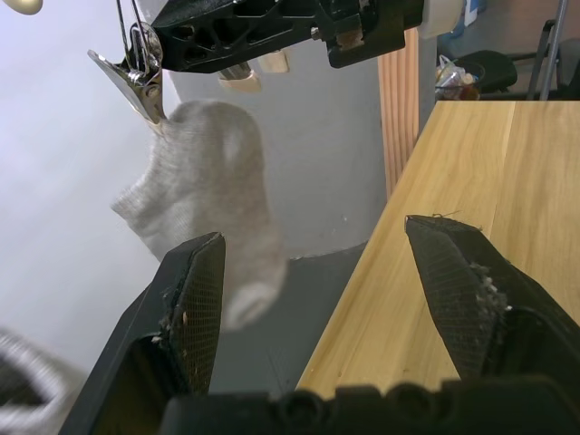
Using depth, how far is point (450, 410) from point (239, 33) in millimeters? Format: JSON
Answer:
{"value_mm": 125}
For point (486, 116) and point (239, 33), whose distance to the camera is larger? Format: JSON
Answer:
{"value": "point (486, 116)"}
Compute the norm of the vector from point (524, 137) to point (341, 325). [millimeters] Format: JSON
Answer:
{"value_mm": 314}
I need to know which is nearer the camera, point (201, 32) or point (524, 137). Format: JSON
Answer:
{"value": "point (201, 32)"}
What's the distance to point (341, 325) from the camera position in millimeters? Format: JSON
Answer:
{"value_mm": 289}
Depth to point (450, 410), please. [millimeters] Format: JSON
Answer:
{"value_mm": 51}
